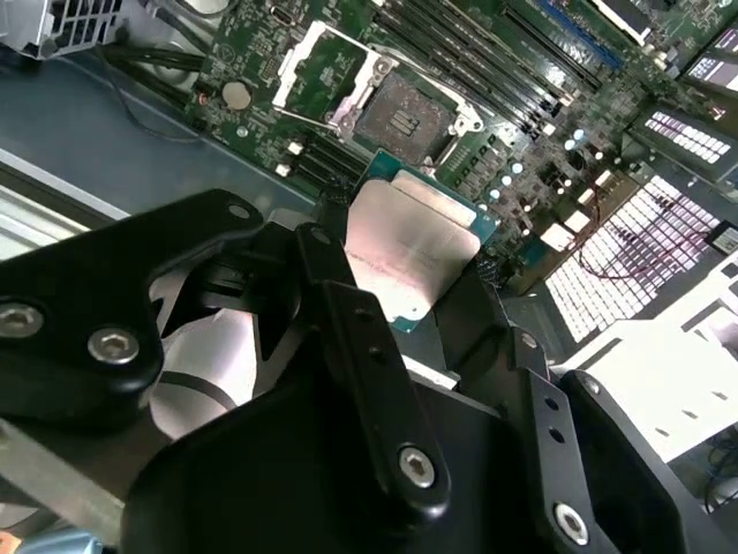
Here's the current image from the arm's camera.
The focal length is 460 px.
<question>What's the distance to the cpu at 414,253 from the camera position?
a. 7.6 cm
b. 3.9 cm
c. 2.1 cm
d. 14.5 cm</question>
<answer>d.</answer>
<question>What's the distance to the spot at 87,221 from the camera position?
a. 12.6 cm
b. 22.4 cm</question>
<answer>b.</answer>
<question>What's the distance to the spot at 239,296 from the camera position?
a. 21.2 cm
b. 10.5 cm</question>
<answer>b.</answer>
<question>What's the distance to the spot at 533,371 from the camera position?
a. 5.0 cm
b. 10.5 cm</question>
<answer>b.</answer>
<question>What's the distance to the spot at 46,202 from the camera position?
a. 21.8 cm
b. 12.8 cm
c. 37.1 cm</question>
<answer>a.</answer>
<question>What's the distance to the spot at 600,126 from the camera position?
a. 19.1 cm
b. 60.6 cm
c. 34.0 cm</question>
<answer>c.</answer>
